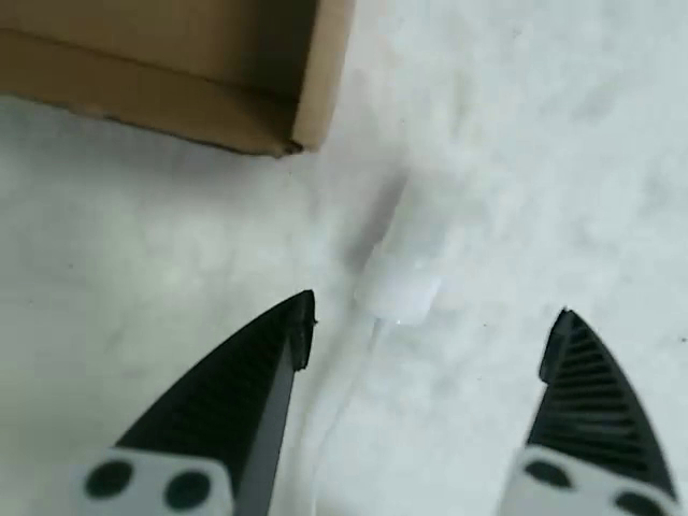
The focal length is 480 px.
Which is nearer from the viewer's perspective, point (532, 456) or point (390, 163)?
point (532, 456)

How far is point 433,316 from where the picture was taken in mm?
173

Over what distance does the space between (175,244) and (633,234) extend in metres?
0.153

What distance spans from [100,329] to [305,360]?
0.090 metres

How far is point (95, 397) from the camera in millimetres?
185

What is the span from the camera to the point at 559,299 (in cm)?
16.9

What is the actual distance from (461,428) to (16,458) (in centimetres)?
18.1

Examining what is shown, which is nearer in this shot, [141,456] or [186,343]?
[141,456]

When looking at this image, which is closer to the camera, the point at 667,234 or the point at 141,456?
the point at 141,456

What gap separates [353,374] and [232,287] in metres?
0.054

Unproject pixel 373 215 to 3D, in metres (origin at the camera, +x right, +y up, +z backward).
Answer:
(0.007, 0.014, -0.158)

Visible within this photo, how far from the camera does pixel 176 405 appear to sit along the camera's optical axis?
91 millimetres

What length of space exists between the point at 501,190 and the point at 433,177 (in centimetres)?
2.3

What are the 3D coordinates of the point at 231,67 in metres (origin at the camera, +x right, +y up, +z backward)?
(-0.037, 0.058, -0.148)

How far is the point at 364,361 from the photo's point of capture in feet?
0.580

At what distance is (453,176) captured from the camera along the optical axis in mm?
155

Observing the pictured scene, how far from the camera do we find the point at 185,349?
176 mm

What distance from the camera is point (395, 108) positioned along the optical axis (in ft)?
0.489

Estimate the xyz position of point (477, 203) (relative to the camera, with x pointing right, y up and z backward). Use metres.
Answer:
(0.040, 0.018, -0.158)

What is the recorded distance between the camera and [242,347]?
110 mm
